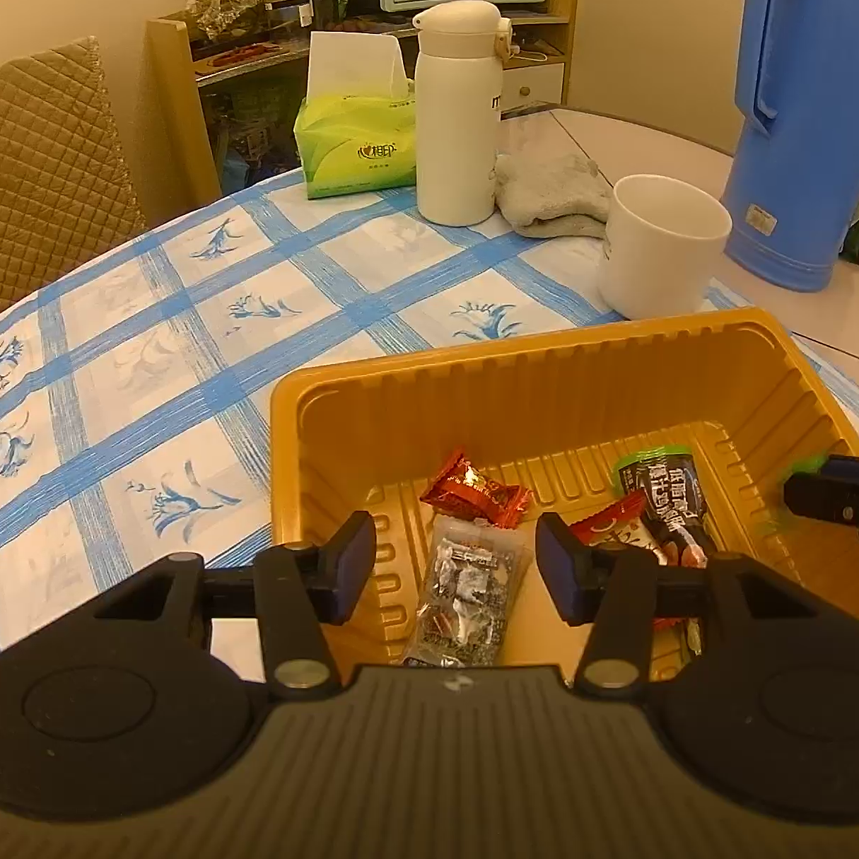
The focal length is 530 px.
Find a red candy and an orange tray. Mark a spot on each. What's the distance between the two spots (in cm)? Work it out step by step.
Red candy: at (474, 489), depth ≈ 24.7 cm
Orange tray: at (542, 384), depth ≈ 25.6 cm
Gap in the image plane ≈ 6.0 cm
Depth gap = 25.6 − 24.7 = 0.9 cm
Total distance = √(gap in the image plane² + depth gap²) = √(6.0² + 0.9²) = 6.1 cm
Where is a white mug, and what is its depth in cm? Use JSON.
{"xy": [661, 244], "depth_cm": 29.6}
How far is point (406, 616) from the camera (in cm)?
22.5
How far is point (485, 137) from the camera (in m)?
0.382
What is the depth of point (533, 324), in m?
0.355
